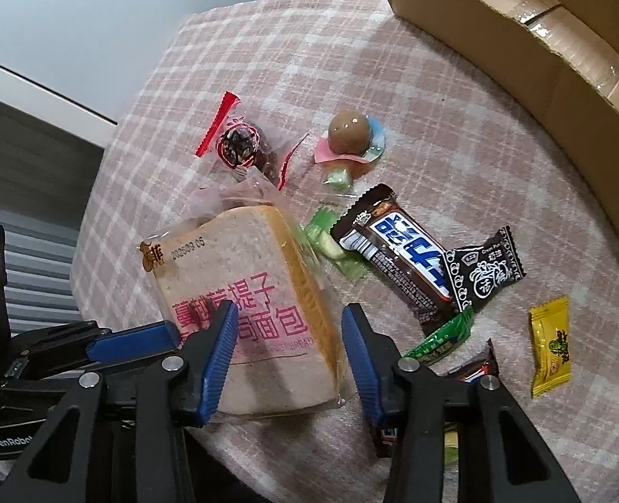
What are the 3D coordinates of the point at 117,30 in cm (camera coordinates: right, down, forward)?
(-26.2, -30.8, 24.0)

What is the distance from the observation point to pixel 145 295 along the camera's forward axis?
220 millimetres

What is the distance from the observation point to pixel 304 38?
0.197 metres

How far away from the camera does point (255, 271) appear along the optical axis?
0.381 ft

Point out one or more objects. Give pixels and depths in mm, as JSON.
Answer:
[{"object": "square plastic-wrapped bread slice", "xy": [248, 296], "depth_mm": 117}]

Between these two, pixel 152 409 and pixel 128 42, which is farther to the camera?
pixel 128 42

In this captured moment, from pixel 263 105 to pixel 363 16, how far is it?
4.76 inches

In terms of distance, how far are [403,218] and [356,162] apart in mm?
47

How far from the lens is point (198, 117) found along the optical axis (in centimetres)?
23.4

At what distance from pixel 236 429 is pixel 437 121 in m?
0.237

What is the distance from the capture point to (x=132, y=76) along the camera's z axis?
30.2cm

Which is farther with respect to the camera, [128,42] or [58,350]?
[128,42]

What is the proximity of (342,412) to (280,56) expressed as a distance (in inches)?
10.54

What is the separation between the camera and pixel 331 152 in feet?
0.537

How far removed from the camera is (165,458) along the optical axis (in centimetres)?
4.2

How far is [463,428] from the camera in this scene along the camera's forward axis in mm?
65

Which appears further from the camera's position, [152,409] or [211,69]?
[211,69]

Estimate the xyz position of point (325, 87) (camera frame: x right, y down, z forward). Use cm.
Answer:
(1.3, -11.7, 18.3)
